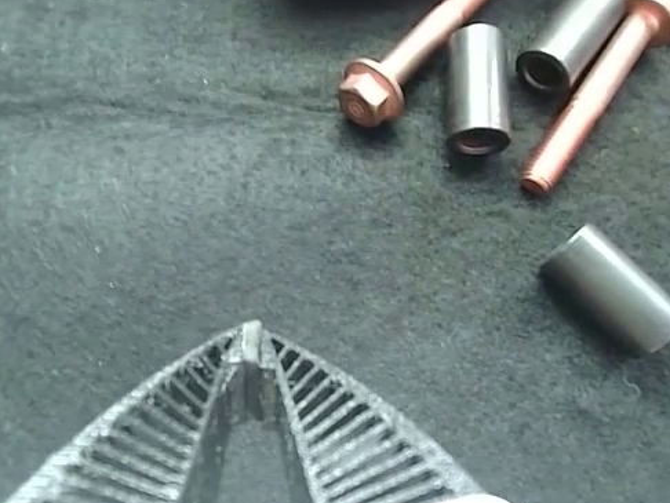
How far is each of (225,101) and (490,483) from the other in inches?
4.68

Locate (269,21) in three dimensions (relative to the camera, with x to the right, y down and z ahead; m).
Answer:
(-0.019, -0.067, 0.182)

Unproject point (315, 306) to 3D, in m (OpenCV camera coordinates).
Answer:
(-0.005, 0.014, 0.159)

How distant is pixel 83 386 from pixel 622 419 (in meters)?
0.132

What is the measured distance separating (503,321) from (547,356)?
1.4 cm

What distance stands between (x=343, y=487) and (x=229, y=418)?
3.2cm

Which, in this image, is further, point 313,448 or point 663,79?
point 663,79

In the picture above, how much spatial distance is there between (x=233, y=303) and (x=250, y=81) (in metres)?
0.064

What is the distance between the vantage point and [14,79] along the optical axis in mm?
170

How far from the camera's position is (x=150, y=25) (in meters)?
0.176

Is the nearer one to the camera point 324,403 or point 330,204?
point 324,403

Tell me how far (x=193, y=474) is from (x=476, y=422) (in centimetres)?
8.5

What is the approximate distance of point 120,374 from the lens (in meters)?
0.149

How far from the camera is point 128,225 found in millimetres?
158

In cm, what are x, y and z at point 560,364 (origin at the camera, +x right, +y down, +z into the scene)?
(5.7, 2.8, 16.2)

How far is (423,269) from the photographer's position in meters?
0.165

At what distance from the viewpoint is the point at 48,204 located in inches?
6.22

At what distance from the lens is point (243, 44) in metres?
0.178

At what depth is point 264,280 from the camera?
0.158m

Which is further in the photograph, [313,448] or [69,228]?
[69,228]

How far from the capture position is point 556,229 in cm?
17.3
